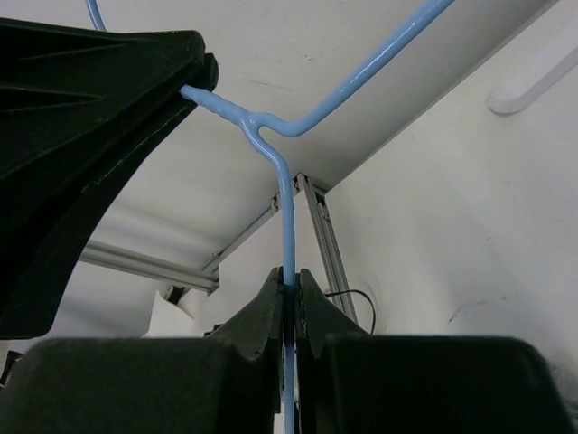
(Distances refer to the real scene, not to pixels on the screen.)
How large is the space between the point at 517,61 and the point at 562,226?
20.3 centimetres

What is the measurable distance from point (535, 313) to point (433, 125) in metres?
0.26

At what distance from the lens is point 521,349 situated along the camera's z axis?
34 mm

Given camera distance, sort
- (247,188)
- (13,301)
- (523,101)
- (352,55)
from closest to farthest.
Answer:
(13,301) < (523,101) < (352,55) < (247,188)

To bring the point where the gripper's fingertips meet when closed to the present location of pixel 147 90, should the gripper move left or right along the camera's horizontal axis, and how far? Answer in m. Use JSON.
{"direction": "left", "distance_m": 0.043}

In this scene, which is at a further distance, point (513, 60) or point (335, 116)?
point (335, 116)

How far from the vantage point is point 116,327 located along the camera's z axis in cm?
102.5

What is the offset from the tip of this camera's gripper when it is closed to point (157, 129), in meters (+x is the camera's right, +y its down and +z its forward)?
(-0.045, -0.054, -0.026)

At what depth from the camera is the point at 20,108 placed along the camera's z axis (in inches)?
4.50

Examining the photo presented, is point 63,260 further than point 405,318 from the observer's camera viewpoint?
No

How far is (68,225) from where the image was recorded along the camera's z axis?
0.12 metres

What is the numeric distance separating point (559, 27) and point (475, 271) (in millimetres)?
274

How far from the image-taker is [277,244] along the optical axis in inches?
24.34

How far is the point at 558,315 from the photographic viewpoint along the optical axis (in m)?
0.30

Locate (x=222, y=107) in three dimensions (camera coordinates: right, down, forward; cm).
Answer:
(-2.3, -3.6, 11.5)

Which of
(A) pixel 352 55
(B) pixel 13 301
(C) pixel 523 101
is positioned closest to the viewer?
(B) pixel 13 301

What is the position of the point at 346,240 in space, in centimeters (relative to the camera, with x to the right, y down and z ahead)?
(7.6, 3.0, 51.2)

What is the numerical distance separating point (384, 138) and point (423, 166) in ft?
0.63

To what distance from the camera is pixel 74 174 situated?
0.11 meters

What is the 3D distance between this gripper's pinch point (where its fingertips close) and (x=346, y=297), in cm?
34.5

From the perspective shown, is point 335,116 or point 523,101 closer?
point 523,101

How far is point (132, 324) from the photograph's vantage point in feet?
3.34

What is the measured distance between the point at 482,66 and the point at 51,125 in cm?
47.1

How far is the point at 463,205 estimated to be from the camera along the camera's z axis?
392 millimetres

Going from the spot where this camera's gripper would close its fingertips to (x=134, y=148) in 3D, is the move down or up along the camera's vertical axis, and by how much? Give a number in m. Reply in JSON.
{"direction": "up", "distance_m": 0.048}

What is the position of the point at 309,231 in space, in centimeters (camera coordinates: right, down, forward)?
(2.5, 1.9, 57.1)

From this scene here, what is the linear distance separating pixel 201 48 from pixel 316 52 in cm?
42.6
